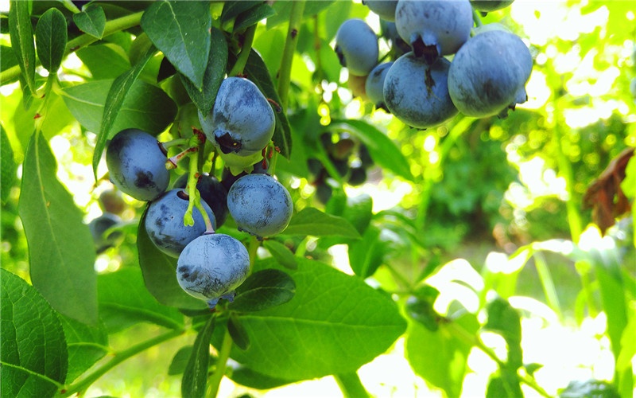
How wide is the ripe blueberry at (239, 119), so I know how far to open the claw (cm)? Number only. 1.4
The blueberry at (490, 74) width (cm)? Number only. 1.7
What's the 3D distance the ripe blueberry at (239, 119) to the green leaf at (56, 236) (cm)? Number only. 5.3
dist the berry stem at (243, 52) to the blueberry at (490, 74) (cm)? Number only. 4.8
